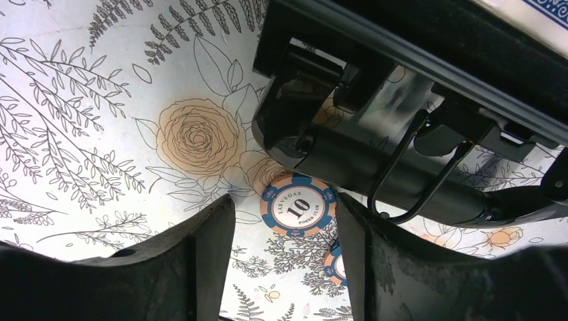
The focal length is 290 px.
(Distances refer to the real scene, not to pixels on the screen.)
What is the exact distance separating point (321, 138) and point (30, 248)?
6.87 inches

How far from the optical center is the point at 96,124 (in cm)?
12.7

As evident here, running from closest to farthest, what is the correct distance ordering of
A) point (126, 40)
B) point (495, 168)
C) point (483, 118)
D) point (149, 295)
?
point (149, 295) → point (483, 118) → point (126, 40) → point (495, 168)

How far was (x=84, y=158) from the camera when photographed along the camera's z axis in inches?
5.31

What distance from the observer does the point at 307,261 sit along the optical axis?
17.5cm

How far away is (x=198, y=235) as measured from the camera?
0.297 feet

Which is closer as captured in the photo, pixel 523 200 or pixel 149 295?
pixel 149 295

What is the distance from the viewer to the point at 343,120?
0.431ft

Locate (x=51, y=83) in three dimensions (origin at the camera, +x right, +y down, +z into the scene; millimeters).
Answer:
(-97, -33, 118)

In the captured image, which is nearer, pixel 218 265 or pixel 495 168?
pixel 218 265

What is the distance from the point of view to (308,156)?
0.114m

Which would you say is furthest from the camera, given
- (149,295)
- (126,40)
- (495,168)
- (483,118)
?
(495,168)

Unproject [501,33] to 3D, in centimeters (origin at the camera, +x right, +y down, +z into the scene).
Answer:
(5.8, -3.5, 7.7)

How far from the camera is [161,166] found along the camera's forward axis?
0.139m

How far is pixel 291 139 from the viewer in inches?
4.21

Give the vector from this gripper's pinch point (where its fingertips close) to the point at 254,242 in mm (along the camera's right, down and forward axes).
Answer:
(-18, 27, 16)

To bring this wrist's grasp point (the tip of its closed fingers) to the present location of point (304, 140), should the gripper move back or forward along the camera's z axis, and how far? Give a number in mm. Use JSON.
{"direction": "back", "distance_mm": 37}

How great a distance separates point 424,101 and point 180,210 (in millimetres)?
131

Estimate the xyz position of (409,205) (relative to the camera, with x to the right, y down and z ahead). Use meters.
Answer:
(0.055, 0.019, 0.129)

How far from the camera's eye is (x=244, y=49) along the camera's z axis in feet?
0.377

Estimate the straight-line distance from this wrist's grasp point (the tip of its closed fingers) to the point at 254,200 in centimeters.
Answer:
1.6

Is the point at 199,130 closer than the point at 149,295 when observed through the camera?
No

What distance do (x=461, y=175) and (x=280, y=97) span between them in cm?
11.3

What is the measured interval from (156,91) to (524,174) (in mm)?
186

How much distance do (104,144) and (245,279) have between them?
0.364 ft

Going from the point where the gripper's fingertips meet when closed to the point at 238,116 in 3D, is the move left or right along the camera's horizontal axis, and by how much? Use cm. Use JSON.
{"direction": "left", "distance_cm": 2.1}

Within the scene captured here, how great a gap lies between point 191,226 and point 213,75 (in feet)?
0.202
